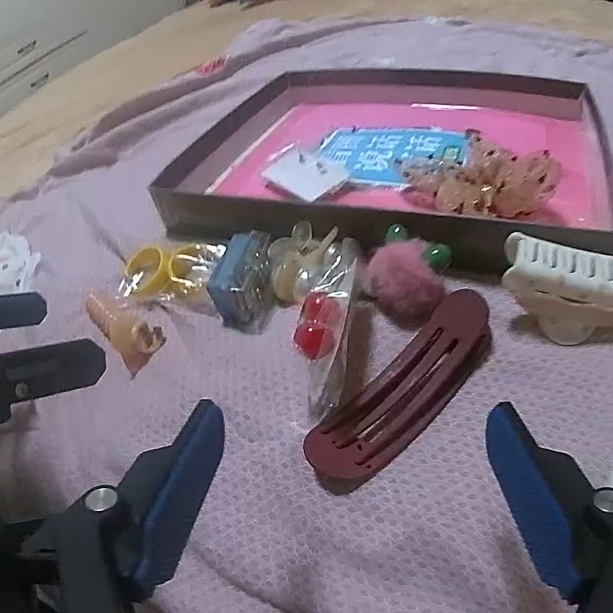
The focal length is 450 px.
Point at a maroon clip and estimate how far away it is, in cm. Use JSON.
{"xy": [365, 434], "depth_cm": 18.3}
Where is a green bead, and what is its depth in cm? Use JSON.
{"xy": [438, 255], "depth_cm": 21.6}
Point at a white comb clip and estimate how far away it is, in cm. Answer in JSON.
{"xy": [577, 291], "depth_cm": 19.0}
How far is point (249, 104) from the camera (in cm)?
39.2
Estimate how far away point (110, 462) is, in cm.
18.8
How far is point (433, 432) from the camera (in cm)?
18.3
